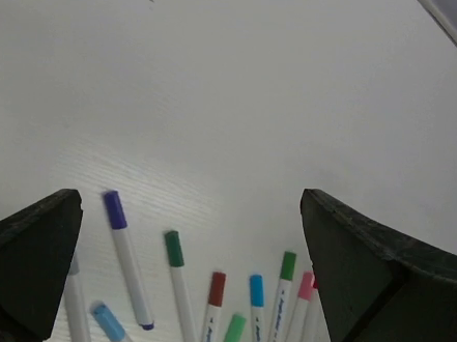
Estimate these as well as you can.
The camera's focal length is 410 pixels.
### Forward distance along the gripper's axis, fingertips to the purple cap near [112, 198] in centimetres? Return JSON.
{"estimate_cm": 9}

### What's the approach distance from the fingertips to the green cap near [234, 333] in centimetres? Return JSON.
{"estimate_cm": 3}

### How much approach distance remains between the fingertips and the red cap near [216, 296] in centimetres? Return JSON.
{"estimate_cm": 5}

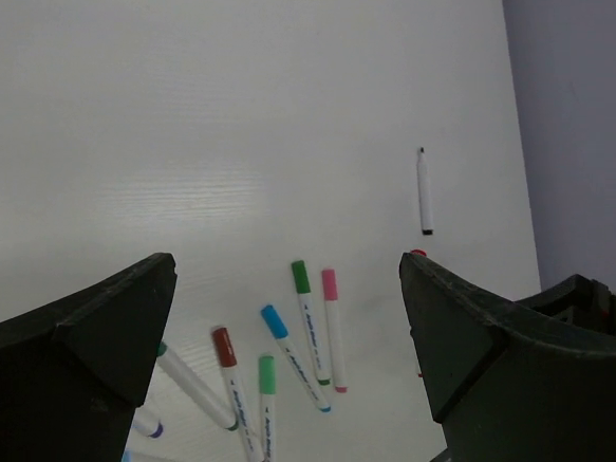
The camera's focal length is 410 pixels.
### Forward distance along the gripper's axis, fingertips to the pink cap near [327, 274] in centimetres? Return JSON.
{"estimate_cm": 13}

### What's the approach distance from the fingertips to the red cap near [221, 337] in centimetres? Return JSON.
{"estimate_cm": 5}

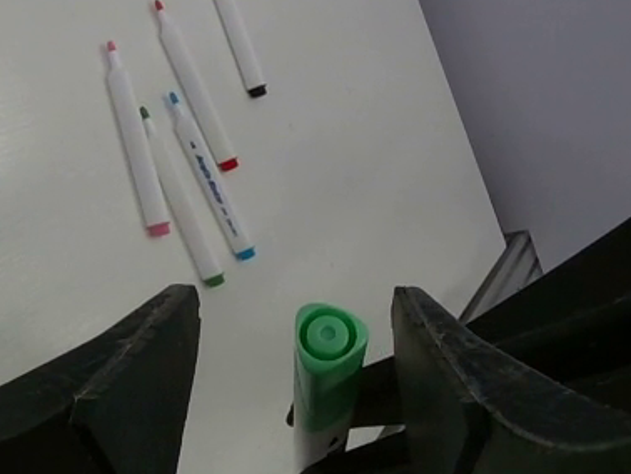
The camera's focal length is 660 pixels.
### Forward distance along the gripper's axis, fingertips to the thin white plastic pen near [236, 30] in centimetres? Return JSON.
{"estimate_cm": 30}

